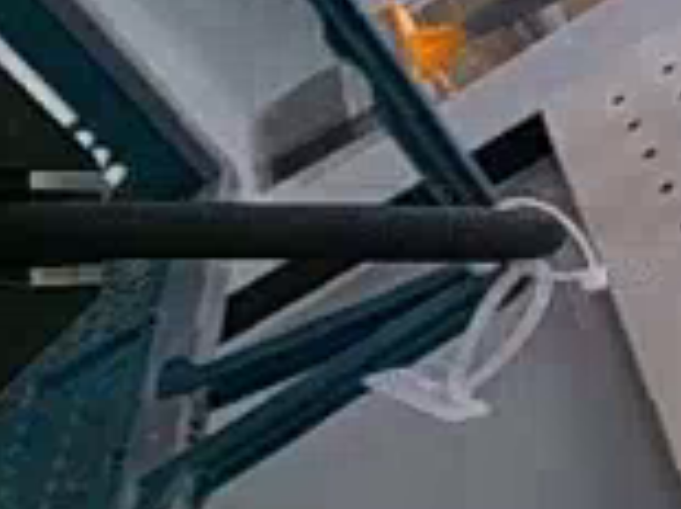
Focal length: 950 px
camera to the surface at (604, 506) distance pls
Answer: About 343 mm
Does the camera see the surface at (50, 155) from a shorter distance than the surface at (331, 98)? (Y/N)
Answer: Y
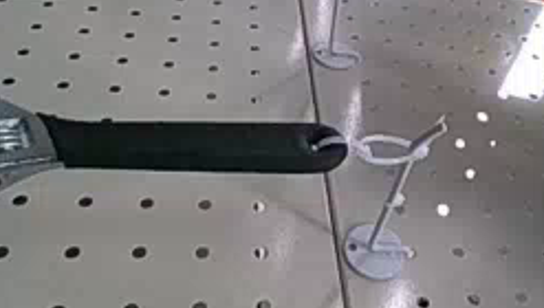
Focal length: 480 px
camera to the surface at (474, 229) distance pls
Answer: About 269 mm
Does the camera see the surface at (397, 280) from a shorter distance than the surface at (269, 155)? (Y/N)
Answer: N
